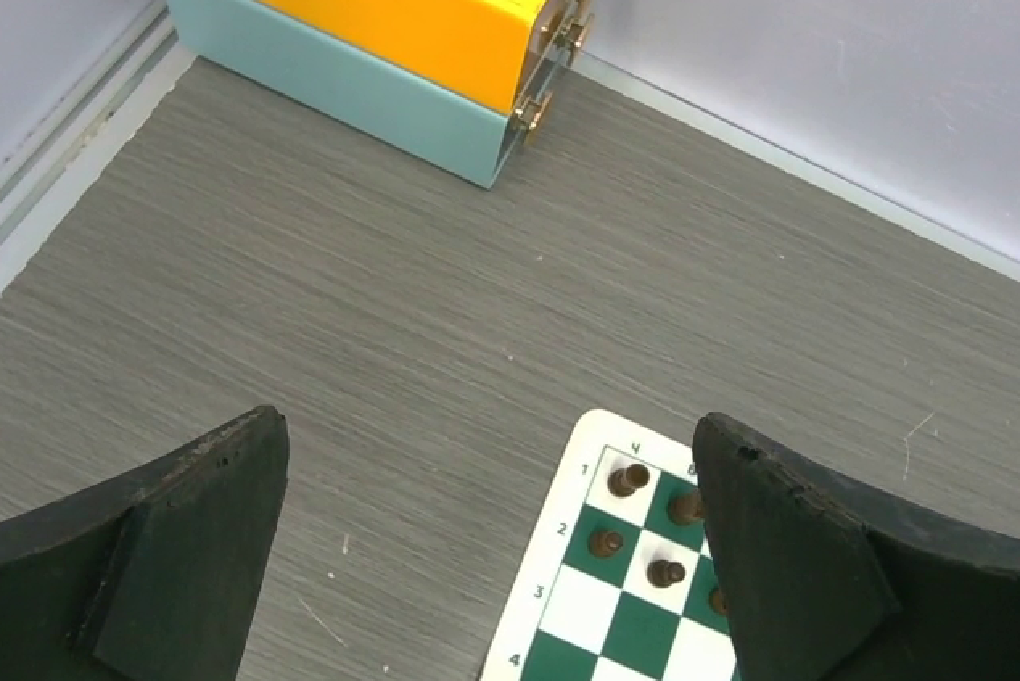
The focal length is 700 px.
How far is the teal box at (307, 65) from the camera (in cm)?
43.6
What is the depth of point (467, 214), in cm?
45.8
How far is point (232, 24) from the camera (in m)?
0.423
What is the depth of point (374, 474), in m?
0.393
